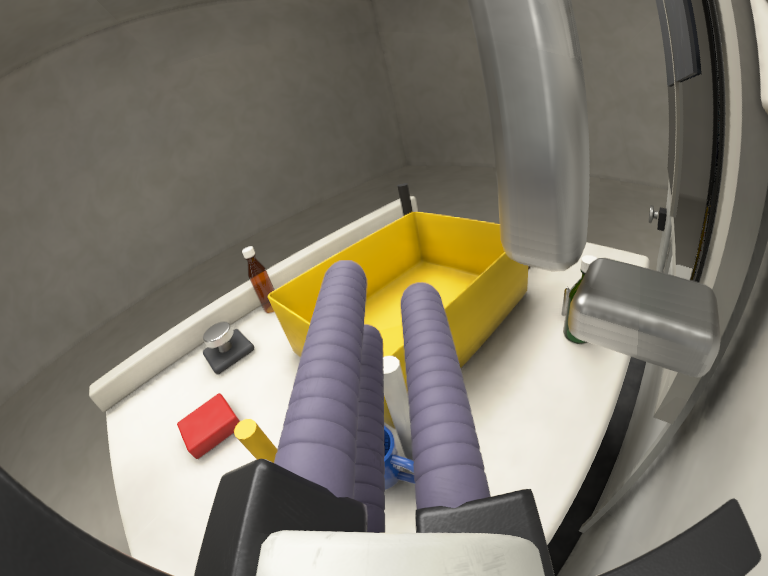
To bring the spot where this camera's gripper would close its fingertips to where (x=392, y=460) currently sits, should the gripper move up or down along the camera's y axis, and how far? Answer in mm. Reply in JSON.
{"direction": "down", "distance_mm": 173}

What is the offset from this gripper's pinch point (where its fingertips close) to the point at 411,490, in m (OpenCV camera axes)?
(0.035, 0.229, 0.185)

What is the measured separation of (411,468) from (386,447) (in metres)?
0.07

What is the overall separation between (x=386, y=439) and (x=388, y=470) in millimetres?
41

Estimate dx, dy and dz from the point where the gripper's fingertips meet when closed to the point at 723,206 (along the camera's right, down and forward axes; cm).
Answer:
(25.9, -6.6, 0.2)

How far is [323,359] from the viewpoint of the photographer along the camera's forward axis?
0.255 ft

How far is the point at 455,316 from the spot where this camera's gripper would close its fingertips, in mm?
293

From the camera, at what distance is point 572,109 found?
112mm

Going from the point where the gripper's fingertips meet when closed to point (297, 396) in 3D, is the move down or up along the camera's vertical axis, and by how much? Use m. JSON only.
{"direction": "down", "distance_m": 0.019}

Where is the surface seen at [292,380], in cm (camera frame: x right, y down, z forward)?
(-15.6, 15.7, 52.4)

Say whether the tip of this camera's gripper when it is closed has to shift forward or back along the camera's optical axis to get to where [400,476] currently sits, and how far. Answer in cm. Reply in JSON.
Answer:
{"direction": "forward", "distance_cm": 18.5}

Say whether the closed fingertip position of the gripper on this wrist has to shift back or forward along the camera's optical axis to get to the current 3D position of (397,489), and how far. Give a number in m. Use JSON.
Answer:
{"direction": "forward", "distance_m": 0.189}

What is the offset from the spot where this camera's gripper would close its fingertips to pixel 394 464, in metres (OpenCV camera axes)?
(0.014, 0.178, 0.163)

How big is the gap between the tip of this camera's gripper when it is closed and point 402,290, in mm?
547

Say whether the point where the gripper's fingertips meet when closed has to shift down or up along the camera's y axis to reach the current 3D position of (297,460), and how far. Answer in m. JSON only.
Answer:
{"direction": "down", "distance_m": 0.027}

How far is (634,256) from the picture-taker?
60.4 centimetres

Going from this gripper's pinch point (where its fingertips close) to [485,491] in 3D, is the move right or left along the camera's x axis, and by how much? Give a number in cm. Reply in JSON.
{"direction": "right", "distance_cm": 2.5}

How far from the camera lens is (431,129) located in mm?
5266

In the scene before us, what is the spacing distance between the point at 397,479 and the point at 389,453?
6.1cm

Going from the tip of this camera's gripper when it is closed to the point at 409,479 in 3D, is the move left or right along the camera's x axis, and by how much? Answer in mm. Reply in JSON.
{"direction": "right", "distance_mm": 31}
